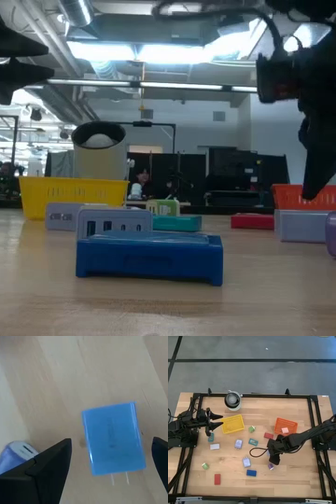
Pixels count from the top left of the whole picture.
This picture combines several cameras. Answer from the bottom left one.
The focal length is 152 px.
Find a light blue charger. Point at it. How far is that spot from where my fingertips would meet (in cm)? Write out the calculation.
Where the fingertips would meet: at (113, 445), depth: about 10.9 cm
Light blue charger: at (113, 437), depth: about 11.4 cm
Ahead = object depth - fingertip depth = 11.4 - 10.9 = 0.5 cm
Right of the fingertips: about 0.0 cm
Down from the fingertips: about -0.5 cm
Total distance = sqrt(ahead^2 + right^2 + down^2) = sqrt(0.5^2 + 0.0^2 + (-0.5)^2) = 0.7 cm
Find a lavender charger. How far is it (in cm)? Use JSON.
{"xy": [11, 458], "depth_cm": 12.4}
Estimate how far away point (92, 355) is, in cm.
14.5
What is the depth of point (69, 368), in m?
0.148
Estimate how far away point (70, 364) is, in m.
0.147
